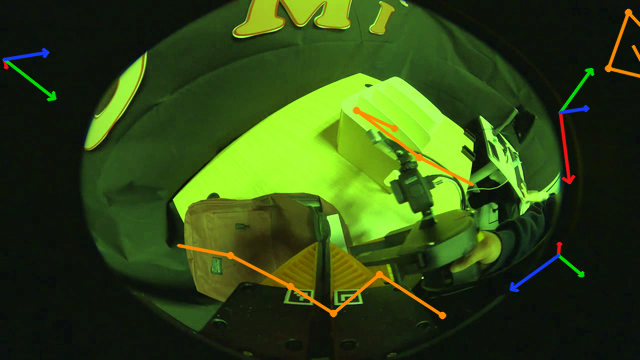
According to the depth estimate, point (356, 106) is 395 mm from the camera.
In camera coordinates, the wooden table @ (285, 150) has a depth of 523 mm.
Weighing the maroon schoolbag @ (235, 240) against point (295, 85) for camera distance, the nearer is the maroon schoolbag @ (235, 240).
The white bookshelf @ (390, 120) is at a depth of 348 mm.
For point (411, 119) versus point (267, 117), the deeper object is point (267, 117).
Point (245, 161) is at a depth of 509 mm.
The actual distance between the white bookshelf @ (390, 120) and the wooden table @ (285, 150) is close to 347 mm.
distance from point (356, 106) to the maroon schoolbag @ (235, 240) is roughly 512 mm
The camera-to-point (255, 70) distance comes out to 300 mm.
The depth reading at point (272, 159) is 510 mm.
